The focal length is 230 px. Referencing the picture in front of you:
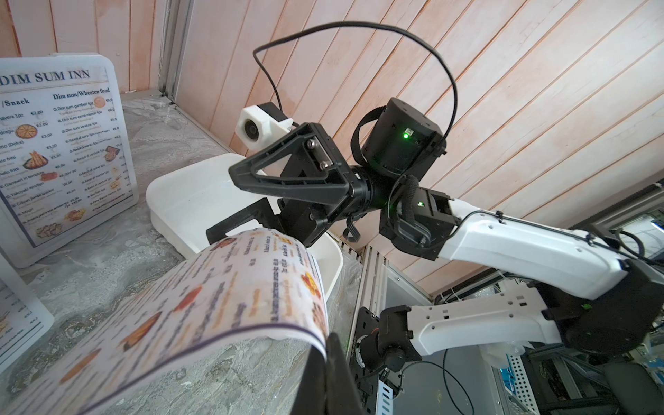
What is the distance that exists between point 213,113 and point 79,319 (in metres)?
0.525

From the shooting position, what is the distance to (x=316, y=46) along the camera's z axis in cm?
51.3

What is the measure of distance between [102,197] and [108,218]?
0.127 feet

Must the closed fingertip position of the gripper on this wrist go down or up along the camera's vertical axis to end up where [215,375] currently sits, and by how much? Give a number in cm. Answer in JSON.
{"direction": "down", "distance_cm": 17.3}

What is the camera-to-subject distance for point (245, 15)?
513 mm

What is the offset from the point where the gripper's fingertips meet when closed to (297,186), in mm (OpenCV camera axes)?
(-20, -67, 66)

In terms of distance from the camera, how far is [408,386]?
519 mm

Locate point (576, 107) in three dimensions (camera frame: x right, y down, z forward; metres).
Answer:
(0.487, -0.192, 0.452)

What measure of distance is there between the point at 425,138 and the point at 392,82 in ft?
1.155

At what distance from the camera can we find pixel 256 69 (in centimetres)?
56.6

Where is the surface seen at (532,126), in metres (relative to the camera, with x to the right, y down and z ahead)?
(0.430, -0.168, 0.485)

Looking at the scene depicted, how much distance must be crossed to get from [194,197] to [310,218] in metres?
0.350

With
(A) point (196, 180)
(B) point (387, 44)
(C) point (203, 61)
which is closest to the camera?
(A) point (196, 180)

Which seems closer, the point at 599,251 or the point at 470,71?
the point at 599,251

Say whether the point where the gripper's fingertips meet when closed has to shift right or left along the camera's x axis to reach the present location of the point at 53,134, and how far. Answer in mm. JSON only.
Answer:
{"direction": "left", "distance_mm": 306}

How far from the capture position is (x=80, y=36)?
417mm

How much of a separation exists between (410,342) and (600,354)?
0.753 ft

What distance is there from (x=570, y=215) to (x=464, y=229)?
0.482 metres

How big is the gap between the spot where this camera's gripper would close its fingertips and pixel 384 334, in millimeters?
385

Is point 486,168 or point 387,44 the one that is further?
point 486,168

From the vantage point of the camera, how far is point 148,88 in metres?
0.593

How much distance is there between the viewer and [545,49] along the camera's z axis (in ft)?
1.403

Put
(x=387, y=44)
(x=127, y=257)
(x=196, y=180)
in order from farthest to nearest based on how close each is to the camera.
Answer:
1. (x=387, y=44)
2. (x=196, y=180)
3. (x=127, y=257)

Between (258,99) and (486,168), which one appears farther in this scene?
(258,99)

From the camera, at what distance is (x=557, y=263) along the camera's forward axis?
273mm

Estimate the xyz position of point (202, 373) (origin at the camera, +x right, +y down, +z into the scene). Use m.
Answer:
(-0.177, 0.216, 0.333)

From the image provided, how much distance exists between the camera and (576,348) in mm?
293
